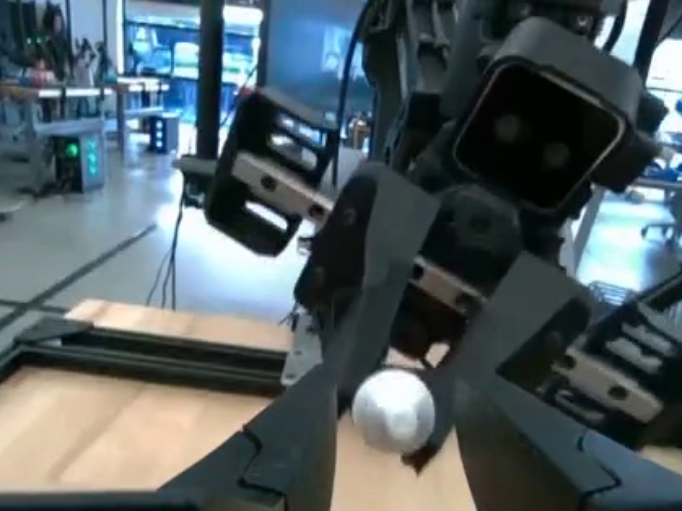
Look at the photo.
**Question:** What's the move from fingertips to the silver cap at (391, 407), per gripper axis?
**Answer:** Left 0.0 inches, then down 0.2 inches, then back 0.1 inches.

